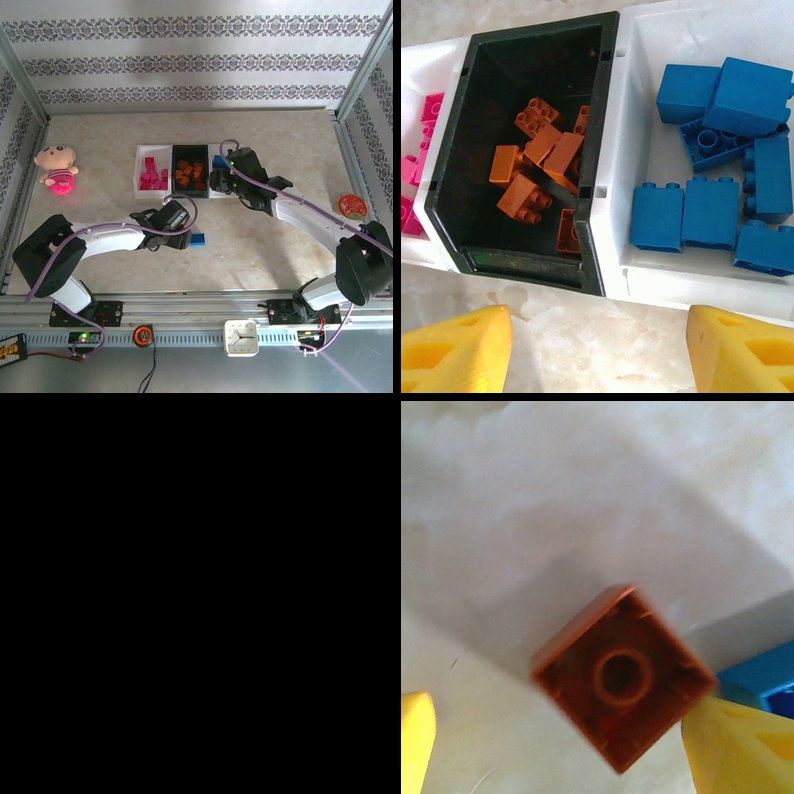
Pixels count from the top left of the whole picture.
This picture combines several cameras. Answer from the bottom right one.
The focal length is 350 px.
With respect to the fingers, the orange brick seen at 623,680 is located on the right.
